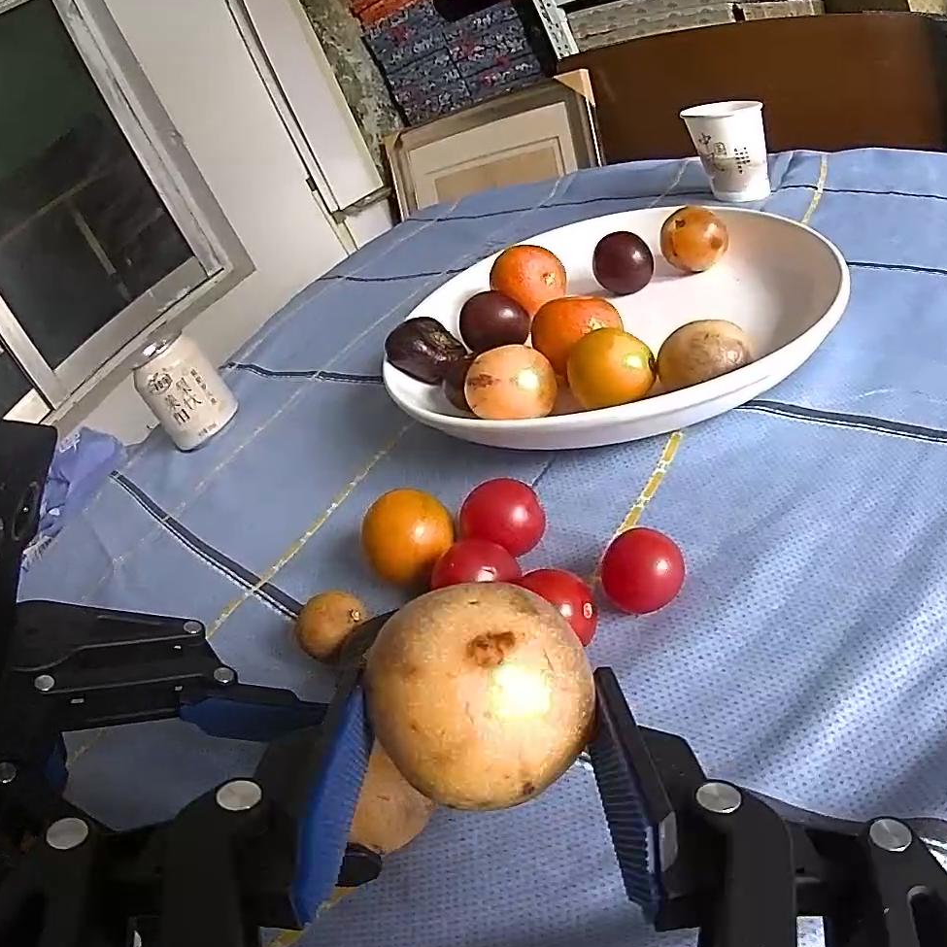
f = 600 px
Q1. Width of the brown round fruit at pixel <480, 700> please.
A1. 4.1 cm

Q2. Quick one: depth of the white bowl?
A2. 28.0 cm

Q3. Need depth of the paper cup from the camera.
A3. 37.2 cm

